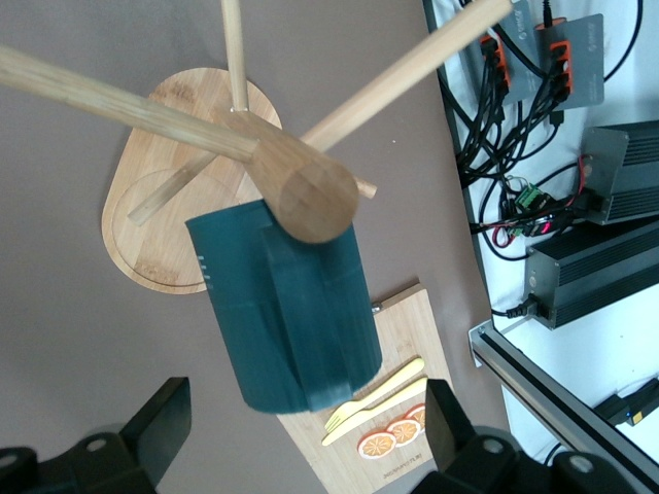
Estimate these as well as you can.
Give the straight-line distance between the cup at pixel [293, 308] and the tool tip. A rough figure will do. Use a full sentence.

The Euclidean distance from the gripper fingertips to the cup at pixel [293, 308] is 0.05 metres.

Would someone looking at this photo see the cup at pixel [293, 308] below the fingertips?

No.

